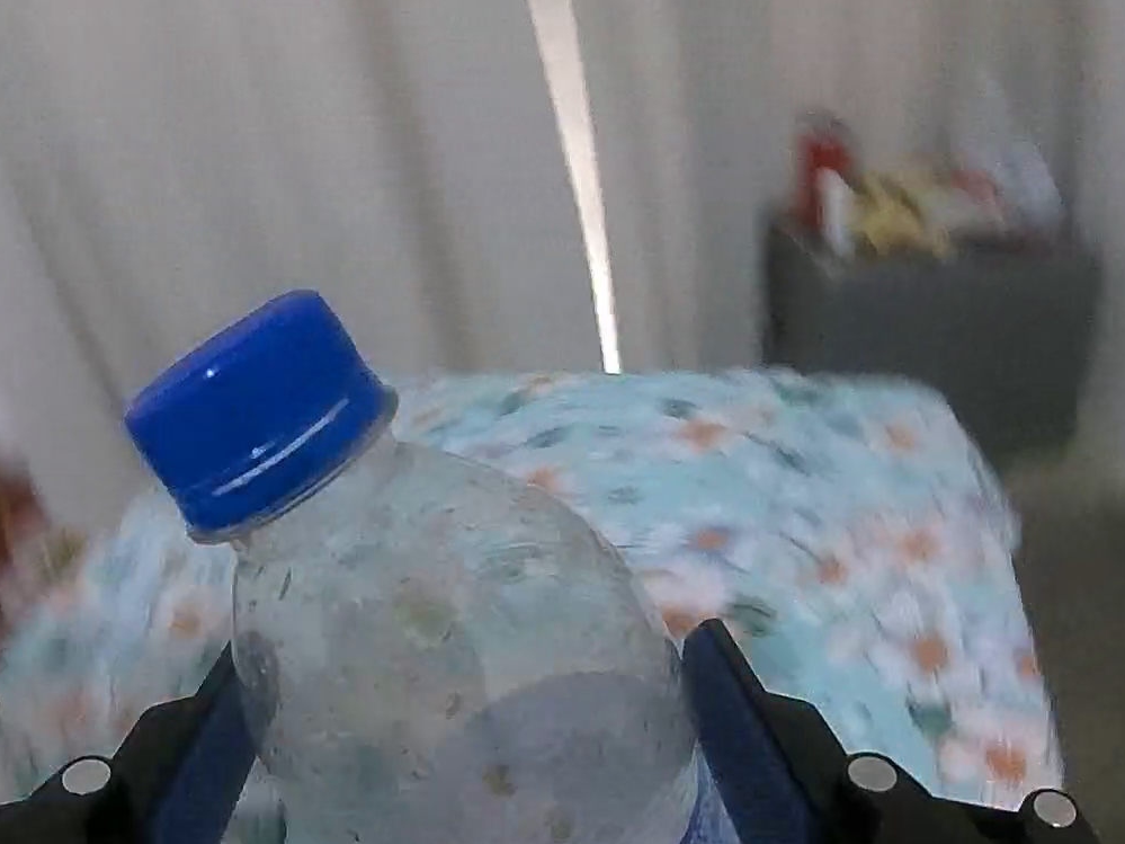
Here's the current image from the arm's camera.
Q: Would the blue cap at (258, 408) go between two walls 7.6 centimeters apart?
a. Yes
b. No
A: a
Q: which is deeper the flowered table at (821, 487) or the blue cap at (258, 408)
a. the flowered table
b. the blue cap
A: a
